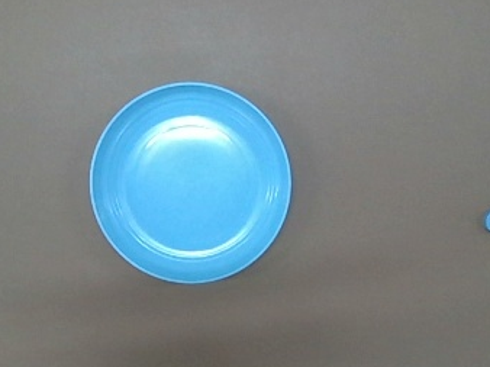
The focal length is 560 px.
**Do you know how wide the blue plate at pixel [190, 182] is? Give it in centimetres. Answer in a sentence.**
The breadth of the blue plate at pixel [190, 182] is about 19.7cm.

